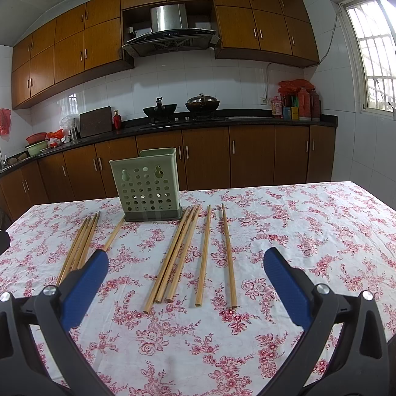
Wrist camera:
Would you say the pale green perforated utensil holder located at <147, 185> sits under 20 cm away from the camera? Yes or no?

No.

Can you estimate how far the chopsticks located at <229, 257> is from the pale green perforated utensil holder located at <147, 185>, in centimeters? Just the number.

20.6

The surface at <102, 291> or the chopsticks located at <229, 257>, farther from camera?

chopsticks located at <229, 257>

